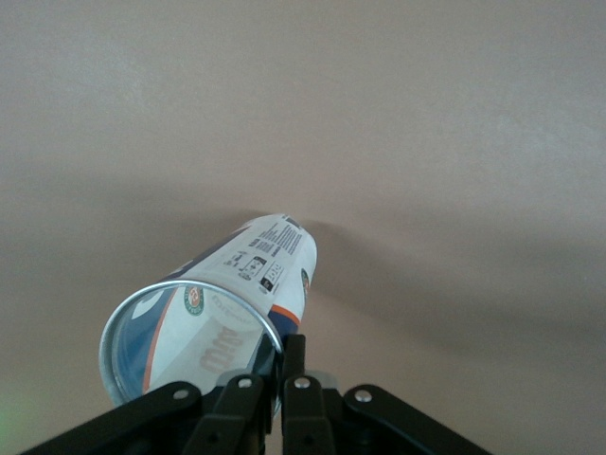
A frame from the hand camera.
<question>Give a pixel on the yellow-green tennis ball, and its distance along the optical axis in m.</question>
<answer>Can't see any yellow-green tennis ball.</answer>
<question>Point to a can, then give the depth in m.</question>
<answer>(248,285), 0.176 m</answer>
